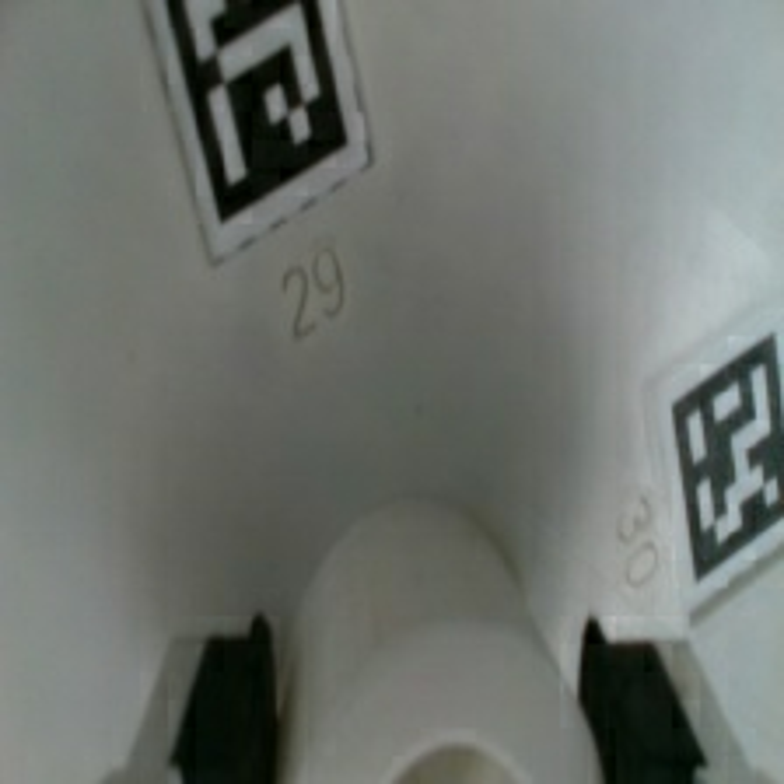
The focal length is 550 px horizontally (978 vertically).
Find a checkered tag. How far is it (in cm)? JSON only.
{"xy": [264, 103], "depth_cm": 8.8}
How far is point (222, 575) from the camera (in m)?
0.094
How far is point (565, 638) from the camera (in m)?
0.107
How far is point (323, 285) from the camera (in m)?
0.093
